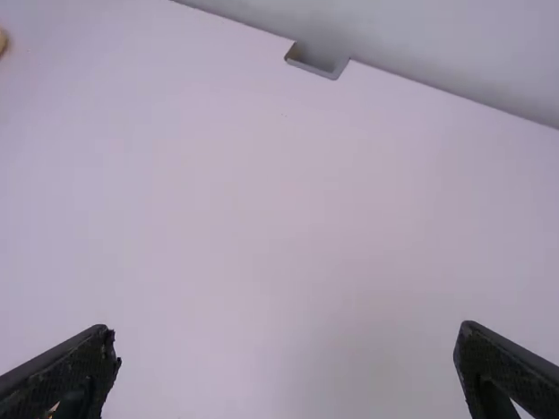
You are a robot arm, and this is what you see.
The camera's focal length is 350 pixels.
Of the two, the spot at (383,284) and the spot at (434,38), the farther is the spot at (434,38).
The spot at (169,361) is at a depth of 276 mm.
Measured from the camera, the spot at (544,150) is 302 mm away.
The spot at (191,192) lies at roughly 330 mm from the camera.
